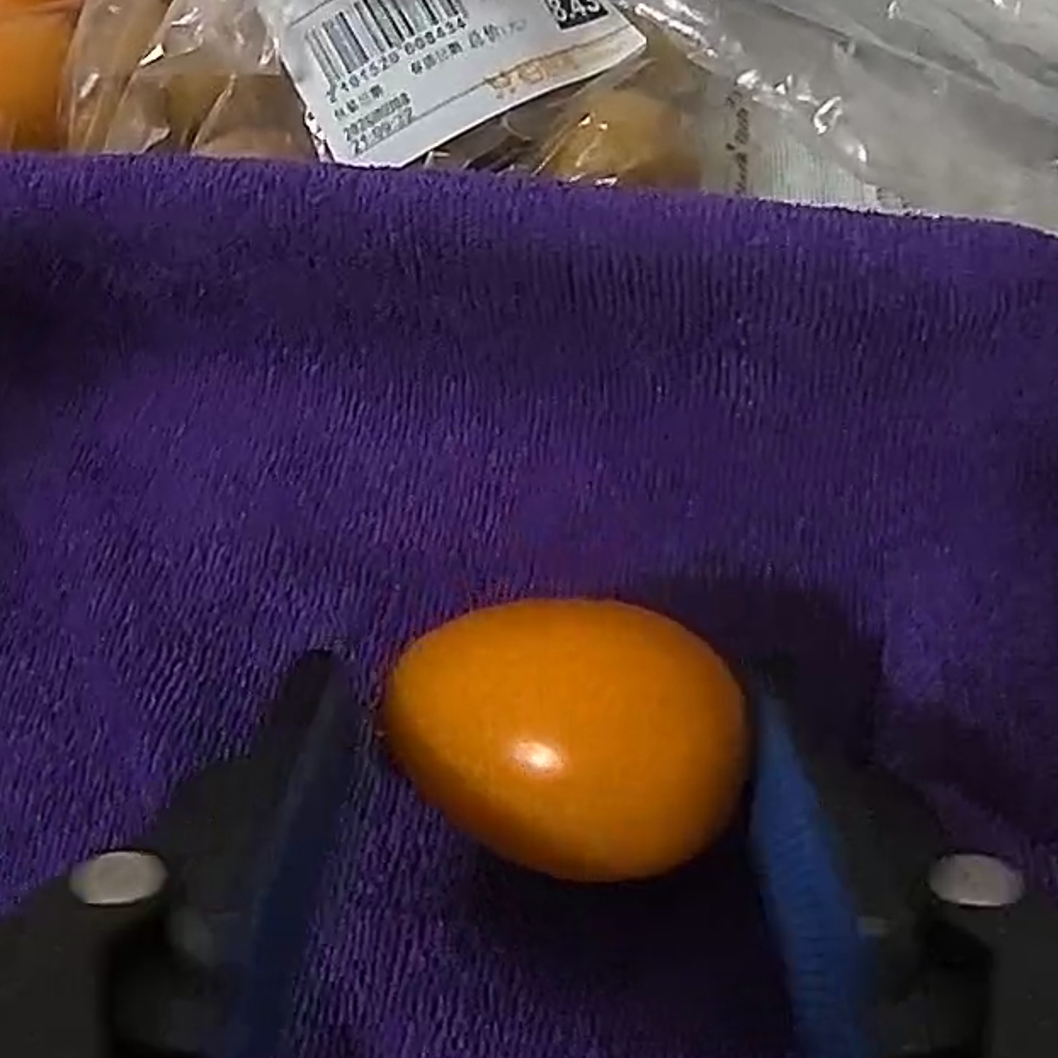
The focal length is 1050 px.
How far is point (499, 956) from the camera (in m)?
0.114
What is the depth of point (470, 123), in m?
0.149
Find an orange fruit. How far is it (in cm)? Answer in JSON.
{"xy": [575, 733], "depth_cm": 9.8}
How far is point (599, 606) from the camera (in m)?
0.111
